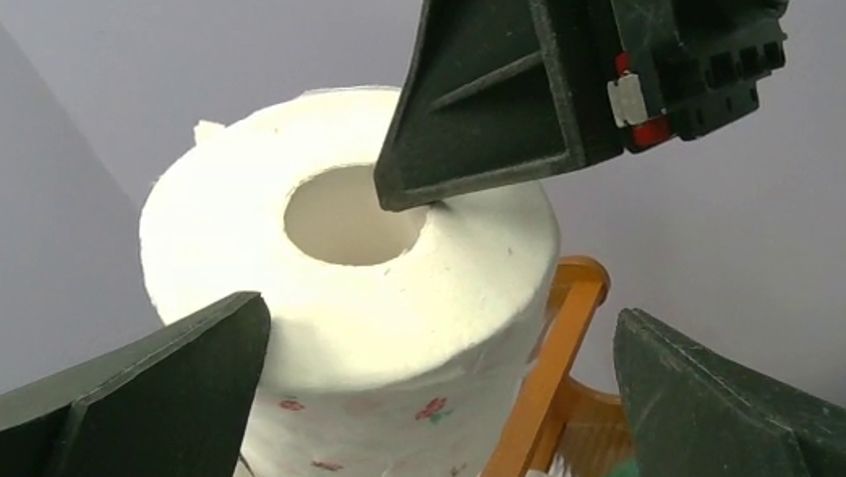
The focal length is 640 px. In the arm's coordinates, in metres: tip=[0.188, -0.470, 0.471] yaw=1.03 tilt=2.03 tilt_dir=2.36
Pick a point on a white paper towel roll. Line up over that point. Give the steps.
White paper towel roll: at (407, 315)
Where the gripper would land: (433, 345)
Gap right in the image ≈ -0.005 m
Gap up in the image ≈ 0.008 m
Image right, in the arm's axes = (cos(yaw), sin(yaw)) = (cos(1.03), sin(1.03)) = (0.515, 0.857)
Image up, in the arm's axes = (-sin(yaw), cos(yaw)) = (-0.857, 0.515)
Move = gap right × image right + gap up × image up = -0.005 × (0.515, 0.857) + 0.008 × (-0.857, 0.515) = (-0.009, 0.000) m
Goal = tip + move = (0.188, -0.470) + (-0.009, 0.000) = (0.179, -0.470) m
Distance to move = √((-0.009)² + 0.000²) = 0.009 m
Already lined up (within 0.02 m)? 0.009 < 0.02, so yes
